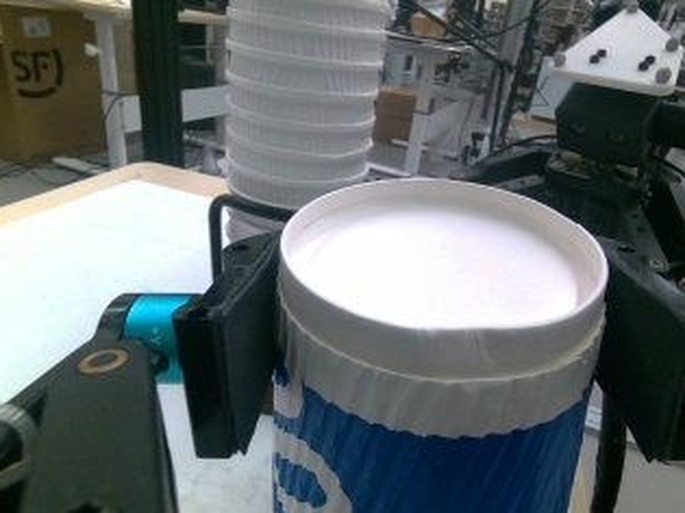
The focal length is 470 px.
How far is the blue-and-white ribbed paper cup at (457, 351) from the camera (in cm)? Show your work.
True size ≈ 5.3 cm
Endpoints: (284, 348), (595, 354)
Apparent size = sqrt((595 - 284)^2 + (354 - 348)^2) = 311 px
Distance from the camera = focal length * true size / apparent size = 470 * 5.3 / 311 = 8.0 cm
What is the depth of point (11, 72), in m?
1.970
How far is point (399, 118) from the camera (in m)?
3.411
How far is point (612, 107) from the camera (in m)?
0.208
